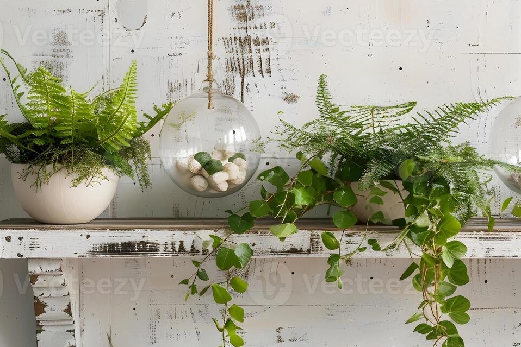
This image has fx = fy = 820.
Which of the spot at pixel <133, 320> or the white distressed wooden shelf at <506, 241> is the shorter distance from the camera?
the white distressed wooden shelf at <506, 241>
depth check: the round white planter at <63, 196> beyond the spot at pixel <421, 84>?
nope
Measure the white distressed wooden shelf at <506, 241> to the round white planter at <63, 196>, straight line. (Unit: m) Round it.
0.50 metres
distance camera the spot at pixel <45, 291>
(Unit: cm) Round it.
98 centimetres
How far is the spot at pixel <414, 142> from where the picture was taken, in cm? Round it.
90 centimetres
